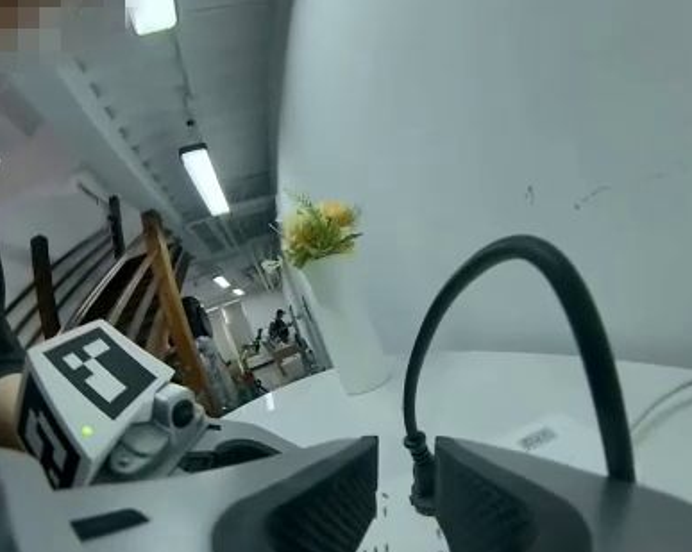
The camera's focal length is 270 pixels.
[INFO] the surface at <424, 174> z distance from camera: 491 millimetres
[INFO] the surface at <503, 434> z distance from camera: 185 millimetres
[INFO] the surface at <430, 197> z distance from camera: 493 millimetres
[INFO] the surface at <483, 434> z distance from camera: 199 millimetres
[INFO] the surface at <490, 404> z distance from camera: 241 millimetres
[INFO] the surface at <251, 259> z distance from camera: 3906 millimetres
